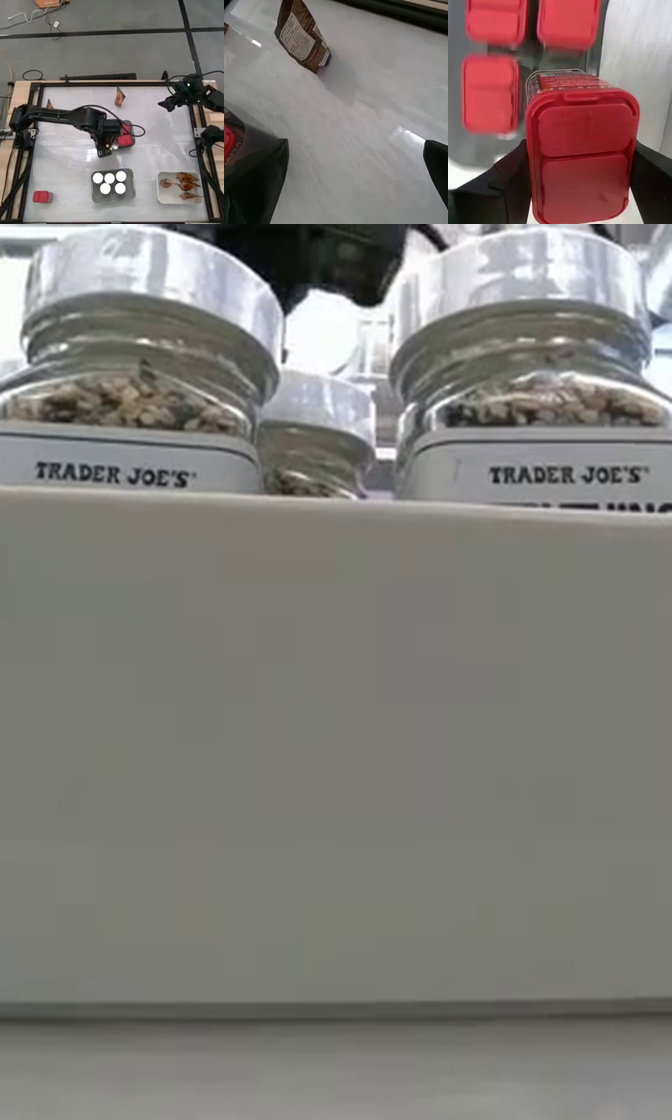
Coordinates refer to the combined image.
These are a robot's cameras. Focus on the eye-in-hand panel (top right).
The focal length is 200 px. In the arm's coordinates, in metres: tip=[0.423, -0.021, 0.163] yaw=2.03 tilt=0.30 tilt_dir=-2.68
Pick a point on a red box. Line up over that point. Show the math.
Red box: at (580, 158)
Spot straight below the gripper: (579, 151)
Offset right in the picture ≈ -0.001 m
Offset up in the picture ≈ 0.002 m
Picture right, in the arm's axes = (cos(yaw), sin(yaw)) = (cos(2.03), sin(2.03)) = (-0.443, 0.896)
Picture up, in the arm's axes = (-sin(yaw), cos(yaw)) = (-0.896, -0.443)
Move = offset right · picture right + offset up · picture up = -0.001 · (-0.443, 0.896) + 0.002 · (-0.896, -0.443) = (-0.001, -0.002) m
Goal = tip + move = (0.423, -0.021) + (-0.001, -0.002) = (0.422, -0.023) m
Distance to move = √((-0.001)² + (-0.002)²) = 0.002 m
Lined up before moving (within 0.02 m)? 0.002 < 0.02, so yes
